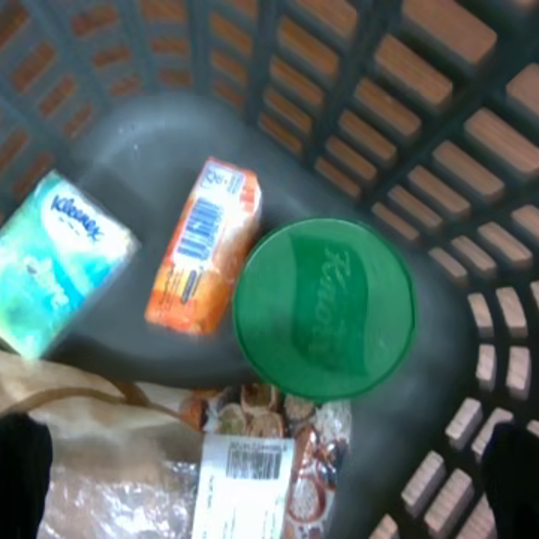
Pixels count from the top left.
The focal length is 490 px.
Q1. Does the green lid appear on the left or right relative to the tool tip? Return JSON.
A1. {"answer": "right"}

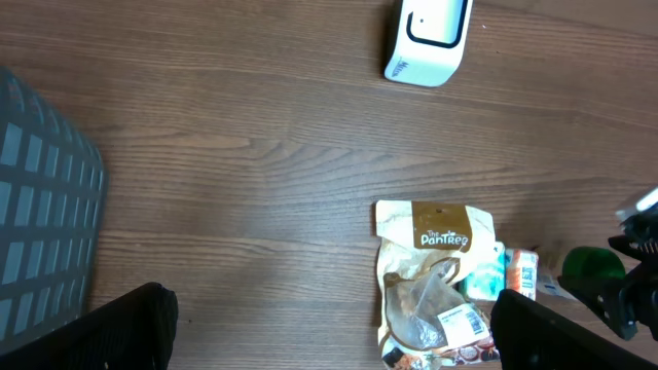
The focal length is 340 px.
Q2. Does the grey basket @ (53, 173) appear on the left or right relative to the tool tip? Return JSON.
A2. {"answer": "left"}

